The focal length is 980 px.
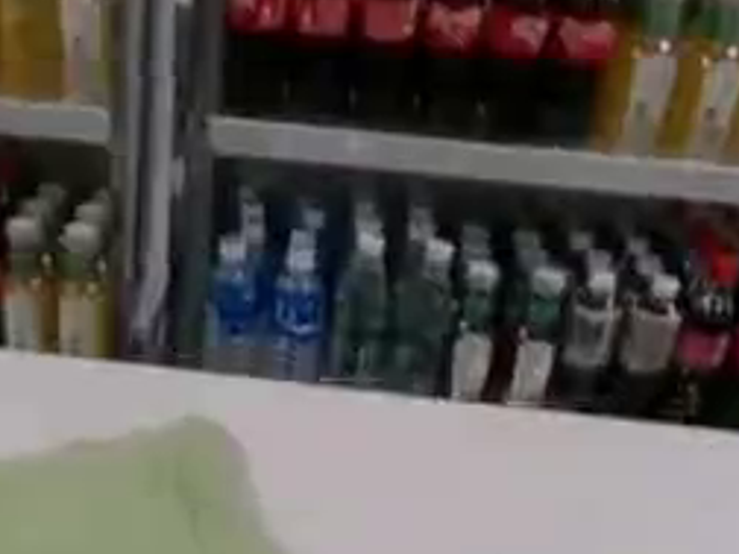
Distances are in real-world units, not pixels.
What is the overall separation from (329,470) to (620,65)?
866 mm

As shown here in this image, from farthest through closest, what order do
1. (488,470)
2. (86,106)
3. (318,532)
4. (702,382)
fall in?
1. (702,382)
2. (86,106)
3. (488,470)
4. (318,532)

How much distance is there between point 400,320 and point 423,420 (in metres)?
0.771

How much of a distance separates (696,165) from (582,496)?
0.829 metres

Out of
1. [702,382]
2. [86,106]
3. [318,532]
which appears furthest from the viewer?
[702,382]

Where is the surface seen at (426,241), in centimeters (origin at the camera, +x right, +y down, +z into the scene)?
(6.7, -4.0, 120.9)

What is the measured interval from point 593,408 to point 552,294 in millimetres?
171

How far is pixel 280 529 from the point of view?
335 mm

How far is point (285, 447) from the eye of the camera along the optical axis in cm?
38.5

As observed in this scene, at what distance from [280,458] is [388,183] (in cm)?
99.9

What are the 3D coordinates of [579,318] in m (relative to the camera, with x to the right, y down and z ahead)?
(0.248, 0.052, 1.190)

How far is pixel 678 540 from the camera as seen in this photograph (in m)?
0.364

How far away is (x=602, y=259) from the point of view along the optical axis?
1258 millimetres

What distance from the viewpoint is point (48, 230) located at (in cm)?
119.4

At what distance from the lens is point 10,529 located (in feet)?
1.025

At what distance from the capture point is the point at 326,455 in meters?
0.383

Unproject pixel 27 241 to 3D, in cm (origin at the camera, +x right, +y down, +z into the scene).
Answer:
(-41.1, -4.2, 114.9)

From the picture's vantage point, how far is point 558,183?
1.135 m

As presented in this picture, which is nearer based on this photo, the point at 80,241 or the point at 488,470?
the point at 488,470

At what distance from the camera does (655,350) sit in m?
1.210

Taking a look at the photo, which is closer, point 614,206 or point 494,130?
point 494,130

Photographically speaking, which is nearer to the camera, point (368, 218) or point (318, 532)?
point (318, 532)

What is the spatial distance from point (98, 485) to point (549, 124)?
35.75 inches
